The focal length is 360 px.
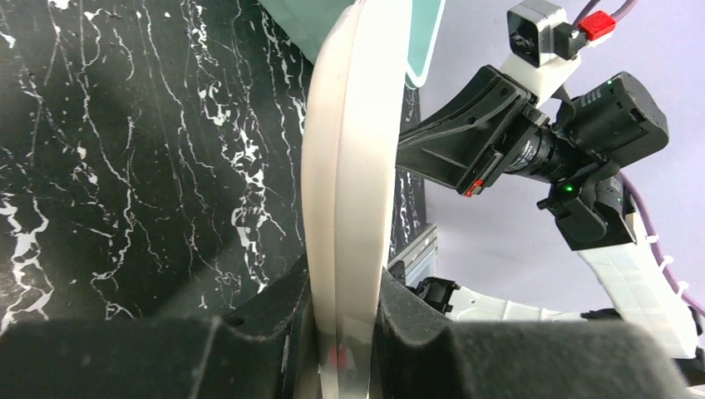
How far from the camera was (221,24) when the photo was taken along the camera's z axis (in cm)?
37.2

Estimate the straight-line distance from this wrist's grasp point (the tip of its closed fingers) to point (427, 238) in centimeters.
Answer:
76.1

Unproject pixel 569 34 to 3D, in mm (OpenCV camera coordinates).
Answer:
(167, -126, 265)

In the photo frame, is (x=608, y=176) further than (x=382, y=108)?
Yes

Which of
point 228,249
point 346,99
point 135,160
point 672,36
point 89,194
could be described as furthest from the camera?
point 672,36

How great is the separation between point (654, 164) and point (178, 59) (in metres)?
0.770

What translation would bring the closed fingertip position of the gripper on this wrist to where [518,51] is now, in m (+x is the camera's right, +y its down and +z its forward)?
(0.143, -0.142, 0.142)

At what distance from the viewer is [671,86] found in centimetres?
59.1

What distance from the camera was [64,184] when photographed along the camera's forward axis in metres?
0.270

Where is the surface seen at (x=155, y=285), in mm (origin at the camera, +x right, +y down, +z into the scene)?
(-178, 77, 334)

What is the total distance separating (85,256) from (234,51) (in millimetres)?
247

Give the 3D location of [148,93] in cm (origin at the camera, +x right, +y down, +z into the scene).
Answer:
(-17.5, -9.7, 31.6)

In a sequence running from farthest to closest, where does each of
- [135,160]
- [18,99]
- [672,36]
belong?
[672,36] > [135,160] > [18,99]

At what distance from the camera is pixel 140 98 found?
310 millimetres

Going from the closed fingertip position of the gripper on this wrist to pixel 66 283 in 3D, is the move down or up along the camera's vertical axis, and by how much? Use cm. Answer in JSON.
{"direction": "down", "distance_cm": 4.4}

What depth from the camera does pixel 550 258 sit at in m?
0.776

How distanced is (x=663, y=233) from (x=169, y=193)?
2.696ft

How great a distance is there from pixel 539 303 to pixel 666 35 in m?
0.566

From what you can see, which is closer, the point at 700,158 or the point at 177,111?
the point at 177,111

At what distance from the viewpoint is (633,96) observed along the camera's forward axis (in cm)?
28.9

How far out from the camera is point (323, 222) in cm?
8.3

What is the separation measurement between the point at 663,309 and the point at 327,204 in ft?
1.556

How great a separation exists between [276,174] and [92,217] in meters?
0.208

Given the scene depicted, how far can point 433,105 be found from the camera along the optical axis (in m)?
0.803

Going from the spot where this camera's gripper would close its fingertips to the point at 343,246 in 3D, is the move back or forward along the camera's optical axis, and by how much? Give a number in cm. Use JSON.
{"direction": "back", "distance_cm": 6.5}

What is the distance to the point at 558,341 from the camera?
3.3cm

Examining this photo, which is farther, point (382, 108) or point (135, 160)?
point (135, 160)
